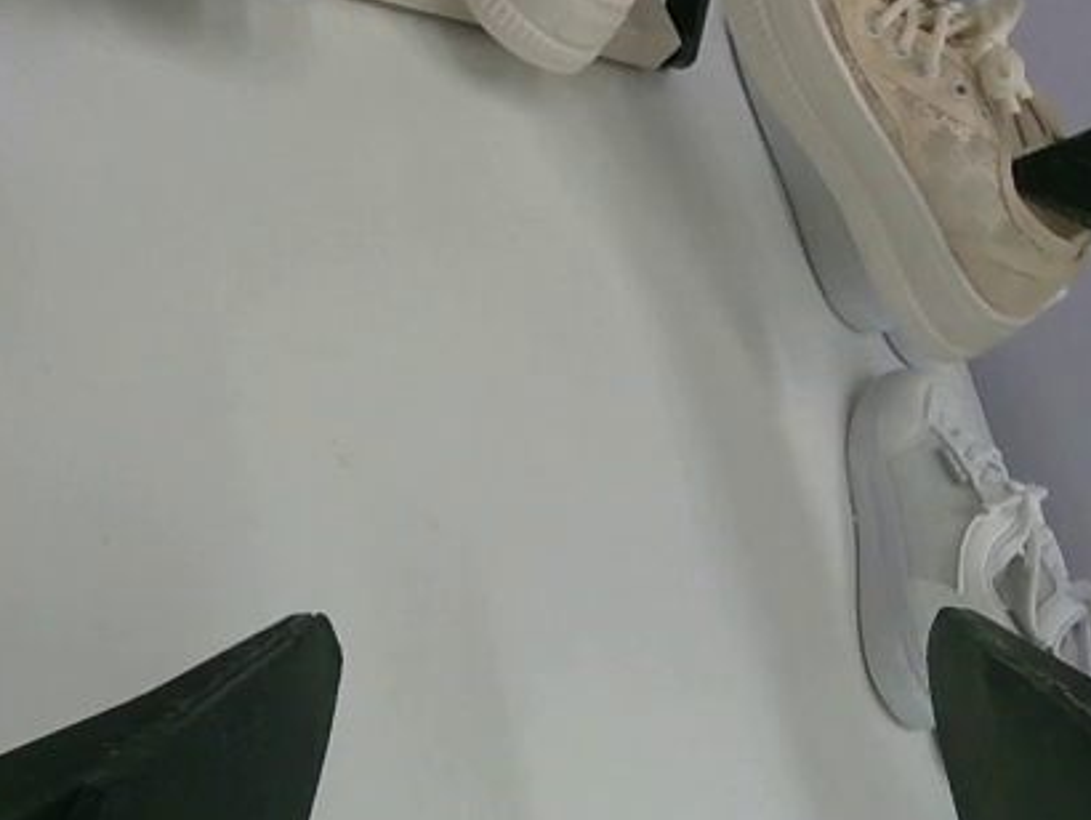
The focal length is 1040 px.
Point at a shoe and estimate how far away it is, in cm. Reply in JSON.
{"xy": [895, 83], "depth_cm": 45.3}
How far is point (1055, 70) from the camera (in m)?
0.879
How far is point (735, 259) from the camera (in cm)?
61.1
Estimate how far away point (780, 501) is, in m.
0.554
